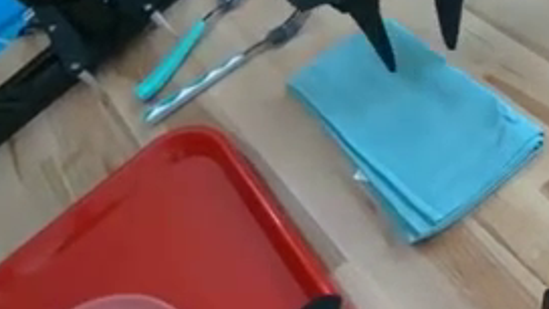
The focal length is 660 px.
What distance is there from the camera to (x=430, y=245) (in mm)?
449

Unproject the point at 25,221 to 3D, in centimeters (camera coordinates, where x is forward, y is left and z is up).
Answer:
(70.5, 24.8, -6.9)

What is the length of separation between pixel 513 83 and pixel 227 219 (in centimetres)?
25.8

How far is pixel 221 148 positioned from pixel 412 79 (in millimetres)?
177

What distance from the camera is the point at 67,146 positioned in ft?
2.45

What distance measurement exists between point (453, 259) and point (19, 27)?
727 millimetres

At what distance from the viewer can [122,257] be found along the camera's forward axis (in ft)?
1.94

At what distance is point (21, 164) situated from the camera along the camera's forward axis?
0.77 meters

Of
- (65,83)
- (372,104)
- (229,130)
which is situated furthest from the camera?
(65,83)

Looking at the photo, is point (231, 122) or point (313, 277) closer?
point (313, 277)

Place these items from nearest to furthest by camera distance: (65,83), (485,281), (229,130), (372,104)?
1. (485,281)
2. (372,104)
3. (229,130)
4. (65,83)

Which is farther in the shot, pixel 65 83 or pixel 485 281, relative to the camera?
pixel 65 83

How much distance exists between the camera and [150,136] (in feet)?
2.24

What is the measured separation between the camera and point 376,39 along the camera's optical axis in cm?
51.9

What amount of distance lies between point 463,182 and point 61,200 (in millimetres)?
421

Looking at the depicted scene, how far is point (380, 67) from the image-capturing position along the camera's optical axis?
57.1 cm

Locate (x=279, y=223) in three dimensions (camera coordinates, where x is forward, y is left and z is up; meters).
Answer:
(0.508, -0.006, -0.053)

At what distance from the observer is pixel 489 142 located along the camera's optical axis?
0.47m

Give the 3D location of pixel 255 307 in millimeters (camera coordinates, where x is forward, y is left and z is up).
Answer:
(492, 13, -115)

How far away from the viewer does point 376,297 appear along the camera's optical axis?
0.45 meters

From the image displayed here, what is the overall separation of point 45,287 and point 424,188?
359 millimetres

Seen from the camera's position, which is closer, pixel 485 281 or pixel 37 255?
pixel 485 281

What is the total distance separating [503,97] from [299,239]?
0.628ft
